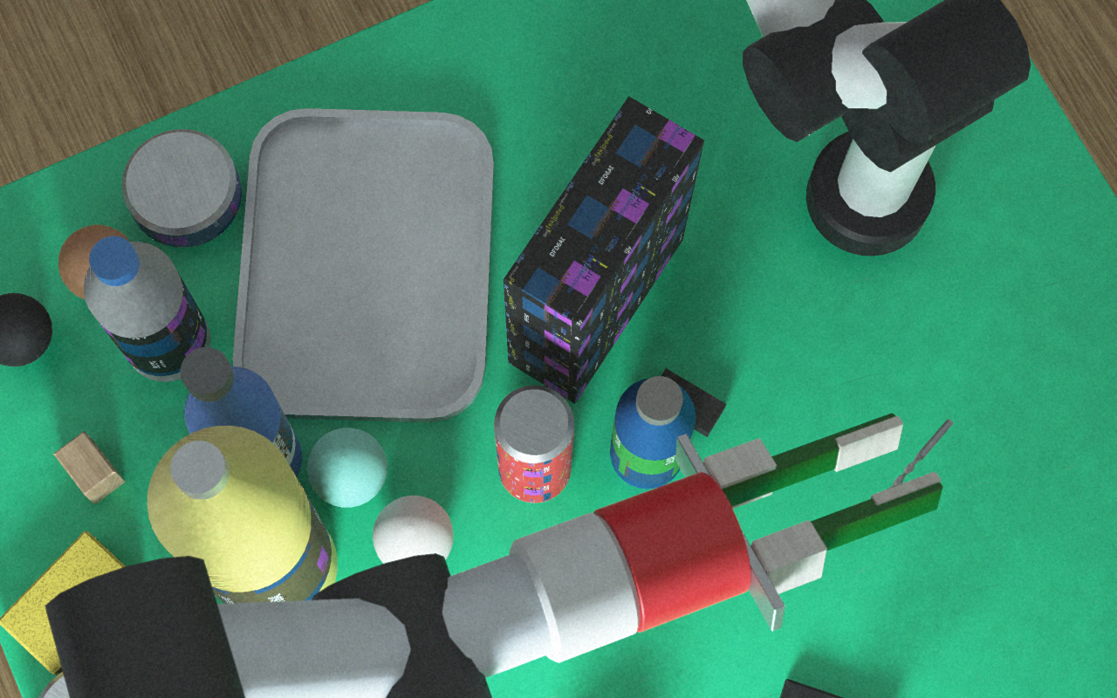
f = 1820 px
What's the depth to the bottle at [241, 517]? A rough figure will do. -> roughly 1.0 m
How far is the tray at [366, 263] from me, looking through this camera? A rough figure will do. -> roughly 1.4 m
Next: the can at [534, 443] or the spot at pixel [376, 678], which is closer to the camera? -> the spot at pixel [376, 678]
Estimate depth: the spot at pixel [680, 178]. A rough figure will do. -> roughly 1.2 m
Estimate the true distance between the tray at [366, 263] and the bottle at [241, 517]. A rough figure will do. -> roughly 0.4 m
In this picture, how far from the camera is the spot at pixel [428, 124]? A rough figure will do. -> roughly 1.4 m
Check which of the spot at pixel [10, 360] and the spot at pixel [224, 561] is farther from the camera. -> the spot at pixel [10, 360]
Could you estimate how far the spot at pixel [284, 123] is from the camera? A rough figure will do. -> roughly 1.4 m
